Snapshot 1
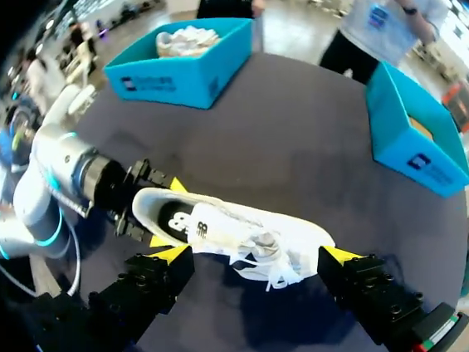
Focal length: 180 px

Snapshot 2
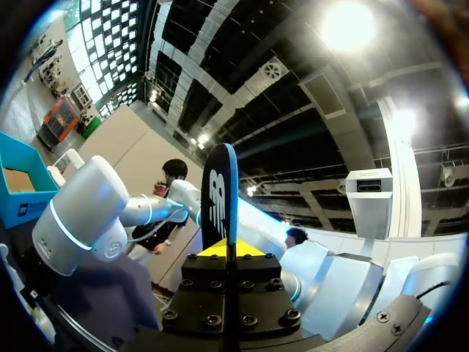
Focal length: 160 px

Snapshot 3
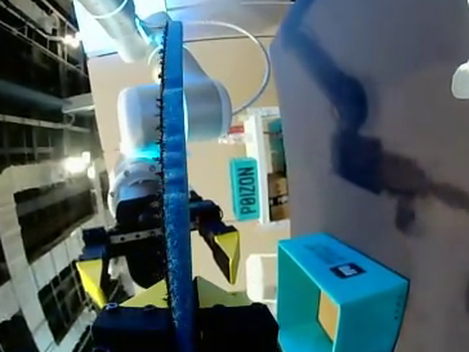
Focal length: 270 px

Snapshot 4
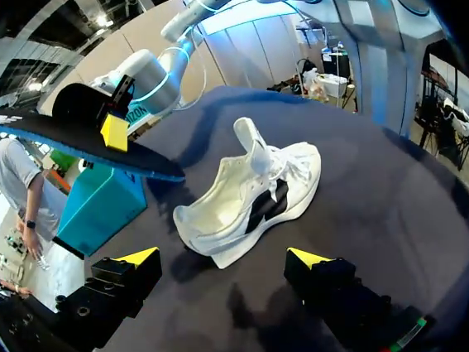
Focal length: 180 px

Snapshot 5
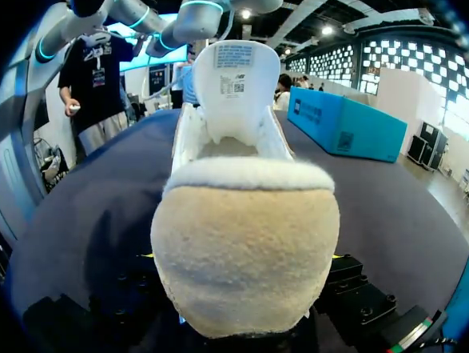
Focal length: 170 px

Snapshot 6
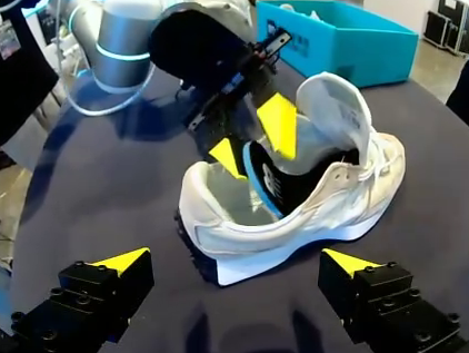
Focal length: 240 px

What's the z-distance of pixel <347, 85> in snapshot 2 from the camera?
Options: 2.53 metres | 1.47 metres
2.53 metres
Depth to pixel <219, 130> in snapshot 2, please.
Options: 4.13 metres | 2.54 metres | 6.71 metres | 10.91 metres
6.71 metres
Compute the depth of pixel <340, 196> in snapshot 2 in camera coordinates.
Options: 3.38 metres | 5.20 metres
5.20 metres
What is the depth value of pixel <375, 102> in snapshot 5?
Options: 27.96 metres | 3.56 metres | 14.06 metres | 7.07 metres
3.56 metres
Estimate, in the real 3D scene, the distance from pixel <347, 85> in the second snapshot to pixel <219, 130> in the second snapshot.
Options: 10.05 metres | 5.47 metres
5.47 metres
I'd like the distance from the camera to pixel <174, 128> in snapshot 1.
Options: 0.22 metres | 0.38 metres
0.38 metres
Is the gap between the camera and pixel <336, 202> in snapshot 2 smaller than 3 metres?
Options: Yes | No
No
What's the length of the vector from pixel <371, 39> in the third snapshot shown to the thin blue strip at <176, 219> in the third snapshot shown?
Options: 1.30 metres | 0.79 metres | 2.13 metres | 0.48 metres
0.48 metres
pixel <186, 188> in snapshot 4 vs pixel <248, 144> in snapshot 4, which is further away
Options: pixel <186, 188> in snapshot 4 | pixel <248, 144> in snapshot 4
pixel <186, 188> in snapshot 4
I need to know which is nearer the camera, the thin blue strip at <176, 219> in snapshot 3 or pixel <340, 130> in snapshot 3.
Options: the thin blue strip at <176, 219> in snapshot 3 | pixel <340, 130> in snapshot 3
the thin blue strip at <176, 219> in snapshot 3
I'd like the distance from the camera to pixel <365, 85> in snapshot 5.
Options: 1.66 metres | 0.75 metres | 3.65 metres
3.65 metres
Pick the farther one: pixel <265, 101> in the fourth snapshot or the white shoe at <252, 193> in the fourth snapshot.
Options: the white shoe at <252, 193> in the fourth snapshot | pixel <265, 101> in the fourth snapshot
pixel <265, 101> in the fourth snapshot
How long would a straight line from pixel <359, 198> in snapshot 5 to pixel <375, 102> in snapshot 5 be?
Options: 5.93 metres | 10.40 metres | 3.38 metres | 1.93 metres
5.93 metres
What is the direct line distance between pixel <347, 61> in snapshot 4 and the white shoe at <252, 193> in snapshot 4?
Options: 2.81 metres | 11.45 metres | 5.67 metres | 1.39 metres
2.81 metres
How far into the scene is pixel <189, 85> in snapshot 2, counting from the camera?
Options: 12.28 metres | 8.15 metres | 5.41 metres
5.41 metres
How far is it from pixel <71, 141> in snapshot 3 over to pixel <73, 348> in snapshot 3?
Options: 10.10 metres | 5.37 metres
5.37 metres
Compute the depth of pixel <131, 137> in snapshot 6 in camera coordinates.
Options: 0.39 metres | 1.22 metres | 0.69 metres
0.39 metres
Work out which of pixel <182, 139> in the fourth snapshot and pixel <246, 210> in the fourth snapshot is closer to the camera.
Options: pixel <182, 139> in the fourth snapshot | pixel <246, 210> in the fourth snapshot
pixel <246, 210> in the fourth snapshot
